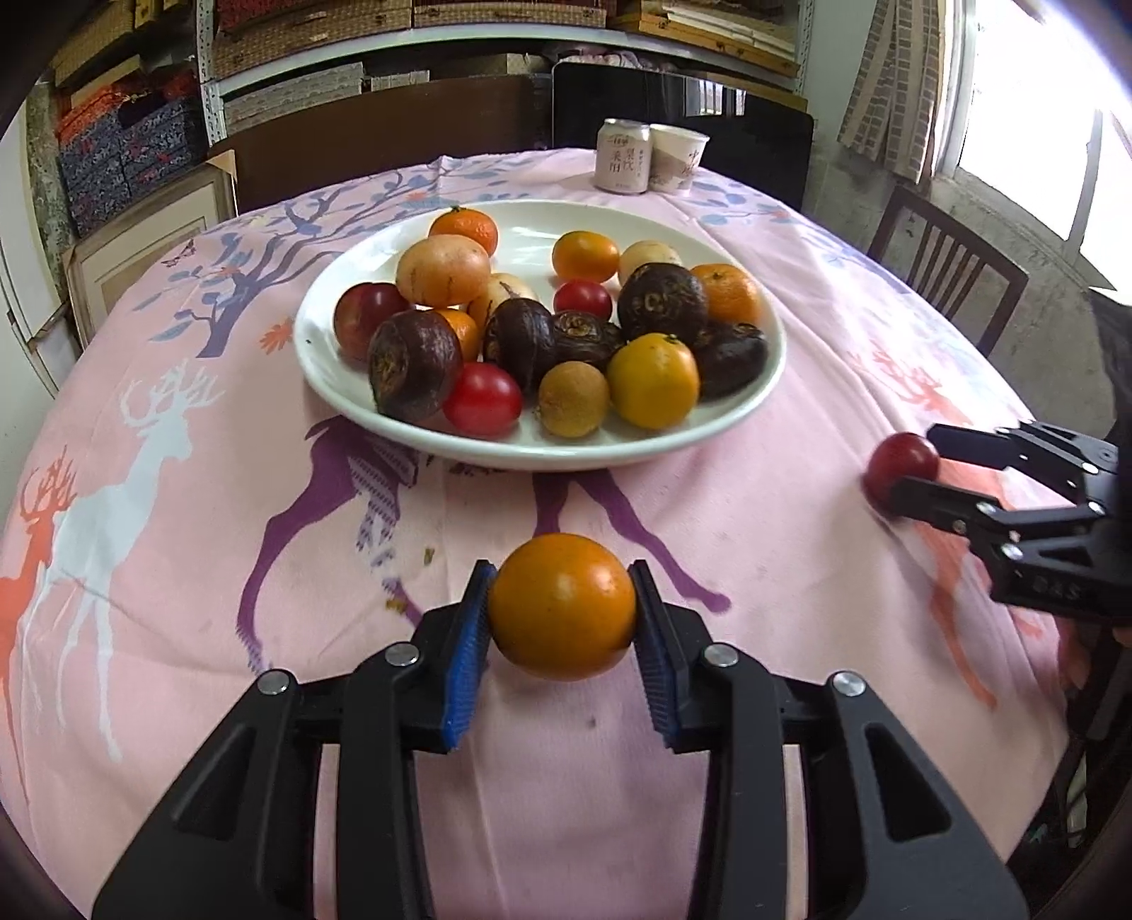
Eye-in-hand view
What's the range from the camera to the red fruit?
0.153 m
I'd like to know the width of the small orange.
0.035 m
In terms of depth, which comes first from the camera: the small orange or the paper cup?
the small orange
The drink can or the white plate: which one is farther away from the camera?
the drink can
